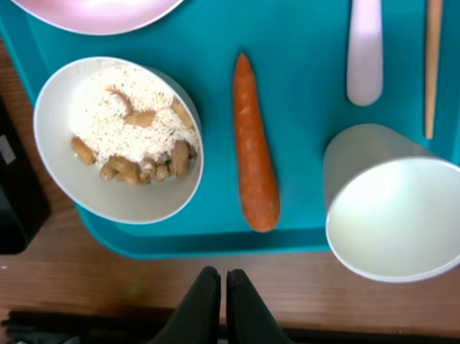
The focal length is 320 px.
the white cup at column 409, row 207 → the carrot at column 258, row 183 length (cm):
10
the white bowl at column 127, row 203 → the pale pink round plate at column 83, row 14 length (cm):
14
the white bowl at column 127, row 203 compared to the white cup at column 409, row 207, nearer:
white cup
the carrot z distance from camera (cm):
23
